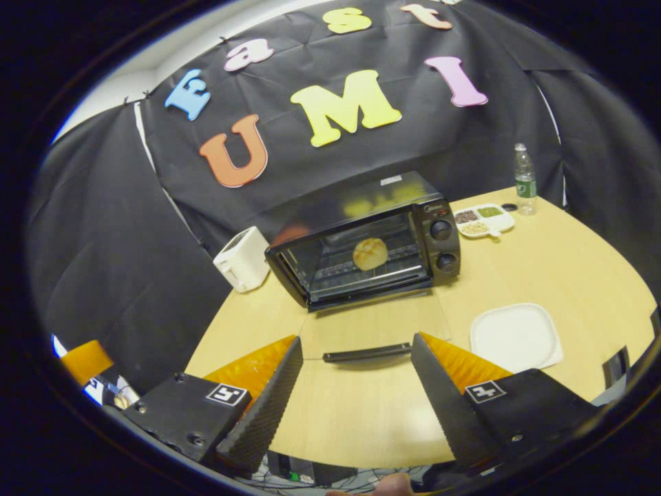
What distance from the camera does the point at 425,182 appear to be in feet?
1.307

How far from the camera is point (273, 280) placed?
0.699 meters

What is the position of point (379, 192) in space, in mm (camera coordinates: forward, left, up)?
(438, -100, 131)

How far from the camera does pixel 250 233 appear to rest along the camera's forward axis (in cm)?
76.0

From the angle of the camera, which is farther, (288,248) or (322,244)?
(322,244)

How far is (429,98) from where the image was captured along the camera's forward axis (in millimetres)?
582

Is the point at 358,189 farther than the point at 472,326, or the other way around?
the point at 358,189

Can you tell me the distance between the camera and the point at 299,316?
49.4 centimetres

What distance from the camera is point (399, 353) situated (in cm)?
27.6

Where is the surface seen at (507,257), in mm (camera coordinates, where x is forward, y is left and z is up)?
(363, -380, -22)

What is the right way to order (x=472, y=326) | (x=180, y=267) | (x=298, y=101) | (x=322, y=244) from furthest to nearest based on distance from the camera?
1. (x=180, y=267)
2. (x=298, y=101)
3. (x=322, y=244)
4. (x=472, y=326)

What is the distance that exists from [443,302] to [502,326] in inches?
5.12

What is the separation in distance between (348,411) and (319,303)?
26.0 cm

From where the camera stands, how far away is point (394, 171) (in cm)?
75.4

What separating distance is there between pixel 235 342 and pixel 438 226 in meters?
0.562

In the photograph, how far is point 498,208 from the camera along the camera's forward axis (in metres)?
0.496

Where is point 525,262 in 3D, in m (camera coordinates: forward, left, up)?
(0.325, -0.404, -0.031)

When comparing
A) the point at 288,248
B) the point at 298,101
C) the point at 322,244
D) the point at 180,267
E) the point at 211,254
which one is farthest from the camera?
the point at 211,254

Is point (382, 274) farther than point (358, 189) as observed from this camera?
No

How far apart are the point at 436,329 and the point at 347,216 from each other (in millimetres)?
272

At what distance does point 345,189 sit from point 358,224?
1.681 feet

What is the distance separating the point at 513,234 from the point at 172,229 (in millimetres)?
1208

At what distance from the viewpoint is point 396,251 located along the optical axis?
48.0cm
